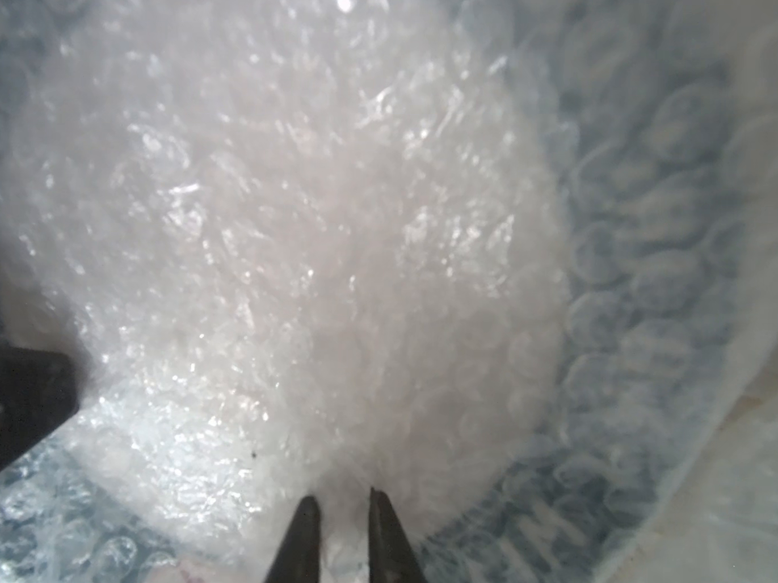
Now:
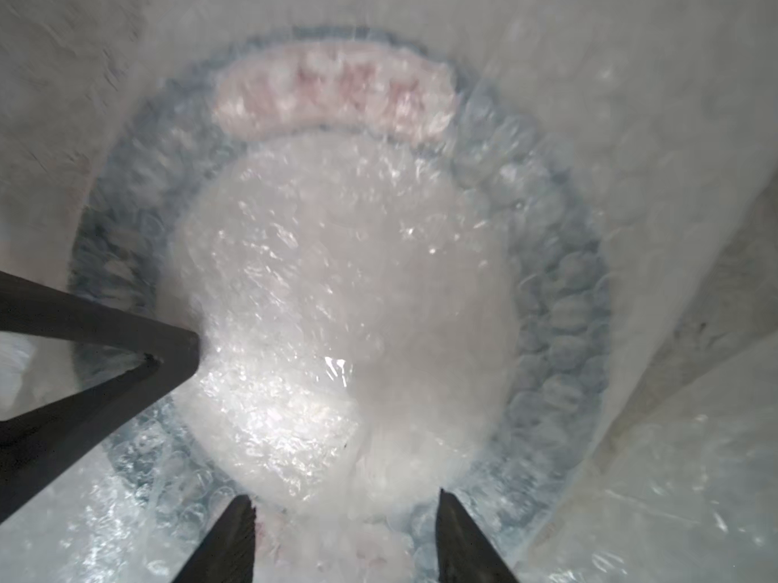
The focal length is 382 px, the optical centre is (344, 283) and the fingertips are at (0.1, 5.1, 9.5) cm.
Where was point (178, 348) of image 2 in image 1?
[29, 384]
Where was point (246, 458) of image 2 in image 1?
[180, 508]
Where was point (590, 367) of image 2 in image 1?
[709, 302]
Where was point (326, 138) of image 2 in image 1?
out of view
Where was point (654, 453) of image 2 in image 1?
out of view
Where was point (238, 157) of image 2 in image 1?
[67, 13]
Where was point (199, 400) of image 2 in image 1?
[94, 439]
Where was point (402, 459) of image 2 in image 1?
[395, 474]
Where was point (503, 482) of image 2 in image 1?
[559, 494]
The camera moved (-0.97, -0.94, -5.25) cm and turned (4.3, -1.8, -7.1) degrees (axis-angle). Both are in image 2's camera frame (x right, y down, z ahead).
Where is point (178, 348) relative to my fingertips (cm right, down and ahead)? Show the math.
Same point in image 1: (29, 384)
Lens distortion: small
With the camera's turn undone = (29, 384) rotated by (-4.3, 1.8, 7.1) degrees = (31, 373)
Parallax in x = 31 - 178 = -147 px
Pixels from centre = 31 - 344 = -313 px
Depth = (focal length * move right - pixels from centre * move ahead) / parallax = (382 * (-0.97) - (-313) * (-5.25)) / (-147) = (-370.54 - 1643.25) / (-147) = -2013.79 / (-147) = 13.7 cm
Right of the camera = (x - centre x) * depth / focal length = (178 - 344) * 13.7 / 382 = -6.0 cm
Down from the camera = (y - centre y) * depth / focal length = (348 - 283) * 13.7 / 382 = 2.3 cm
From the fingertips = (right, down, depth) - fingertips = (-6.0, 2.3, 13.7) - (0.1, 5.1, 9.5) = (-6.1, -2.8, 4.2) cm
Would the fingertips close on that exact spot? no
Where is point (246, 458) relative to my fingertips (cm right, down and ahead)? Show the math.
Same point in image 1: (180, 508)
Lens distortion: small
With the camera's turn undone = (180, 508) rotated by (-4.3, 1.8, 7.1) degrees = (158, 522)
Parallax in x = 158 - 246 = -88 px
Pixels from centre = 158 - 344 = -186 px
Depth = (focal length * move right - pixels from centre * move ahead) / parallax = (382 * (-0.97) - (-186) * (-5.25)) / (-88) = (-370.54 - 976.5) / (-88) = -1347.04 / (-88) = 15.3 cm
Right of the camera ~ -3.9 cm
Down from the camera ~ 6.5 cm
From the fingertips = (right, down, depth) - fingertips = (-3.9, 6.5, 15.3) - (0.1, 5.1, 9.5) = (-4.0, 1.4, 5.8) cm
Would the fingertips close on that exact spot? no
